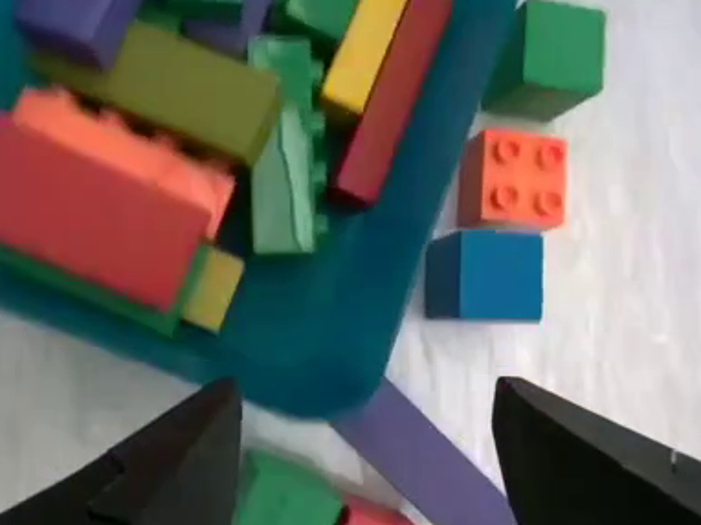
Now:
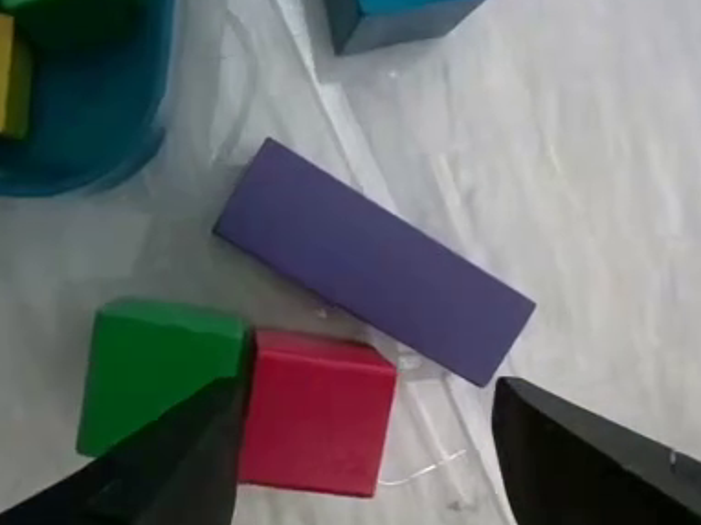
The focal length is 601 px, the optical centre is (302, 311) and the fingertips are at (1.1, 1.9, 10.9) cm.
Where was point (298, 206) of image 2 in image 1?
[388, 421]
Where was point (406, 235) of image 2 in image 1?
[446, 447]
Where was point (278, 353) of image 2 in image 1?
[362, 521]
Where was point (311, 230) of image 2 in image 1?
[392, 437]
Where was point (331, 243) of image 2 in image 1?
[402, 447]
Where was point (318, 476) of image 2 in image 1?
out of view
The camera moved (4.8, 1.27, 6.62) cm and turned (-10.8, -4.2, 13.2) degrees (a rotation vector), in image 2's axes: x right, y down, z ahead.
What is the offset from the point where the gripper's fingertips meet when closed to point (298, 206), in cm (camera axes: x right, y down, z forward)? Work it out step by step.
In image 1: (388, 421)
Lens distortion: small
With the camera's turn undone = (388, 421) rotated by (10.8, 4.2, -13.2) degrees = (442, 281)
Disparity in x = 442 - 298 = 144 px
Pixels from centre = 442 - 302 = 140 px
Depth = (focal length × move right - pixels from centre × move ahead) / disparity = (601 × 4.8 - 140 × 6.62) / 144 = (2884.8 - 926.8) / 144 = 1958 / 144 = 13.6 cm
Right of the camera = (x - centre x) × depth / focal length = (298 - 302) × 13.6 / 601 = -0.1 cm
Down from the camera = (y - centre y) × depth / focal length = (206 - 311) × 13.6 / 601 = -2.4 cm
Offset = (right, down, depth) - fingertips = (-0.1, -2.4, 13.6) - (1.1, 1.9, 10.9) = (-1.2, -4.3, 2.7) cm
Would the fingertips close on that exact spot? no
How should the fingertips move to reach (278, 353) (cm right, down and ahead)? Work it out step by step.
In image 1: (362, 521)
Lens distortion: small
With the camera's turn undone = (362, 521) rotated by (10.8, 4.2, -13.2) degrees = (435, 380)
Disparity in x = 435 - 278 = 157 px
Pixels from centre = 435 - 302 = 133 px
Depth = (focal length × move right - pixels from centre × move ahead) / disparity = (601 × 4.8 - 133 × 6.62) / 157 = (2884.8 - 880.46) / 157 = 2004.34 / 157 = 12.8 cm
Right of the camera = (x - centre x) × depth / focal length = (278 - 302) × 12.8 / 601 = -0.5 cm
Down from the camera = (y - centre y) × depth / focal length = (353 - 311) × 12.8 / 601 = 0.9 cm
Offset = (right, down, depth) - fingertips = (-0.5, 0.9, 12.8) - (1.1, 1.9, 10.9) = (-1.6, -1.0, 1.9) cm
Would the fingertips close on that exact spot? no
